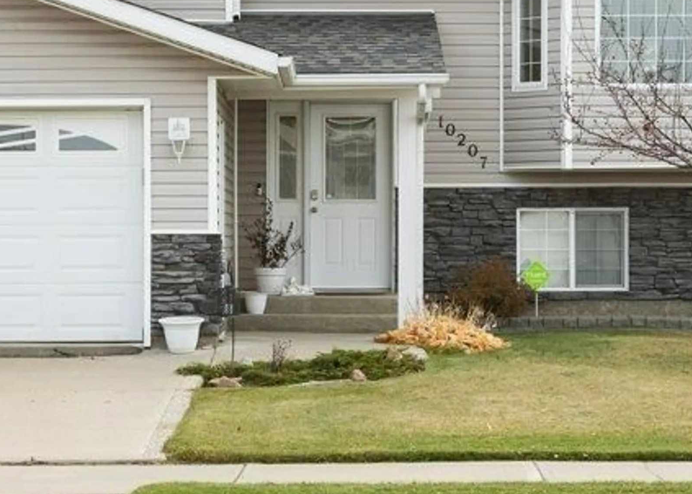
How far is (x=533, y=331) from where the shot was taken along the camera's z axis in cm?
1976

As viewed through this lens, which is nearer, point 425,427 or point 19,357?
point 425,427

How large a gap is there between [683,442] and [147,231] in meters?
6.71

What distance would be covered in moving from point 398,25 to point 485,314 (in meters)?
3.48

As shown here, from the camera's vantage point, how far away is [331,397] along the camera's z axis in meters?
13.9

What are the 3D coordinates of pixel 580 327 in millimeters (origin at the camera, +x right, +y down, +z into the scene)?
(2676, 910, 20073)

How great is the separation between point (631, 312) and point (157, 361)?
21.3ft

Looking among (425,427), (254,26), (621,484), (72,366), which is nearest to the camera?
(621,484)

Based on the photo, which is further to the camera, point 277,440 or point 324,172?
point 324,172

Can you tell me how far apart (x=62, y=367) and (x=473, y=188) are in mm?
6364

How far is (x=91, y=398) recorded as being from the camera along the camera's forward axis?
14.1 meters

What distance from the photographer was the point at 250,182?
20.4 m

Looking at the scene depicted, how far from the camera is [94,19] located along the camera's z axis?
16.7 metres

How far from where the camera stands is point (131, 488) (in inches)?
417

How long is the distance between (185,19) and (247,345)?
13.9 feet

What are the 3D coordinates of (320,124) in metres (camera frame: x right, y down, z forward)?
(-0.31, -1.46, 20.44)

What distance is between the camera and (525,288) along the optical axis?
20.0m

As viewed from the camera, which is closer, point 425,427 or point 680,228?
point 425,427

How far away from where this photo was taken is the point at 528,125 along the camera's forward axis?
20.1m

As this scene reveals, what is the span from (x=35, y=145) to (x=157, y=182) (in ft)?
4.23

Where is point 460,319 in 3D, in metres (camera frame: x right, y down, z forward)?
(1.24, 0.78, 18.92)

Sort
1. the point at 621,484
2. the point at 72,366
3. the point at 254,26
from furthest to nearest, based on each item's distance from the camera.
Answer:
the point at 254,26 > the point at 72,366 > the point at 621,484

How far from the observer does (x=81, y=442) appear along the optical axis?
39.9 ft
